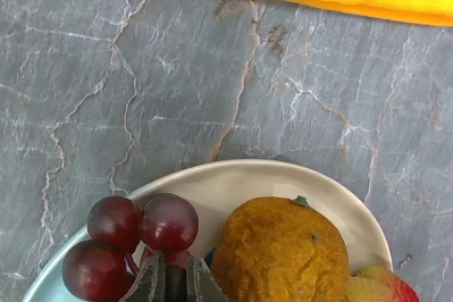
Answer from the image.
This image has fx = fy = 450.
For alignment with the plate located at x=276, y=175, what lateral step should the arm take? -> right by 43 millimetres
How far does the plate located at x=276, y=175 lie from the point of view of this shot? -> 195 millimetres
